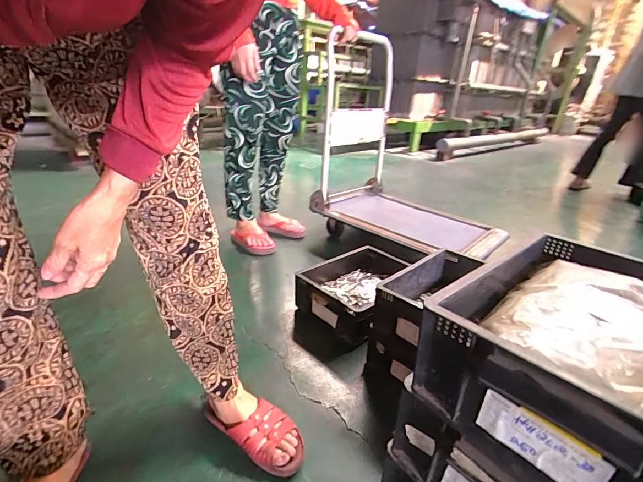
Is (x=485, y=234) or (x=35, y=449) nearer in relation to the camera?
(x=35, y=449)

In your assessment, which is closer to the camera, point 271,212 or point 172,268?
point 172,268

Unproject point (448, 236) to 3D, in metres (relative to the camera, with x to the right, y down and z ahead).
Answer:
(0.523, -0.019, 1.435)

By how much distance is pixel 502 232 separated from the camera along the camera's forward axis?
143.5 cm

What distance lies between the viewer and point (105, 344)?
883 mm

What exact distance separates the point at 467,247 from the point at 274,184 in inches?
32.89

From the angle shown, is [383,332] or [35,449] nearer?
[35,449]

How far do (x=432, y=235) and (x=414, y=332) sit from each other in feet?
2.641

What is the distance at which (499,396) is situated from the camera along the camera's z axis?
304 millimetres

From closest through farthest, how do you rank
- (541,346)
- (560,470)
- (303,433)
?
1. (560,470)
2. (541,346)
3. (303,433)

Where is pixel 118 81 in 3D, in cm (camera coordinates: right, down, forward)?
(-26.4, -20.7, 45.3)

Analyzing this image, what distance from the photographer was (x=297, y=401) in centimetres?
77.6

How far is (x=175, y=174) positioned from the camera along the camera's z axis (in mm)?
507

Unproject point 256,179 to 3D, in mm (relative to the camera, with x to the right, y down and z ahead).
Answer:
(-282, -268, 1520)

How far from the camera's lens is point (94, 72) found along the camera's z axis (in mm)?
457

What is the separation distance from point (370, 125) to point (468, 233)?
0.631m

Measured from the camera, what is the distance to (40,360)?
473mm

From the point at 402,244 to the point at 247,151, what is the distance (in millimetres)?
666

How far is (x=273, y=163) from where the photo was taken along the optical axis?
1.489 meters

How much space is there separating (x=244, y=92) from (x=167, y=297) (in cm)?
83.1

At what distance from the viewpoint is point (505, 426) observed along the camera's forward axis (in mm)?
308

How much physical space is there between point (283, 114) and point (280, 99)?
56 millimetres

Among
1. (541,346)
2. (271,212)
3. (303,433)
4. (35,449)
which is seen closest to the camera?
(541,346)
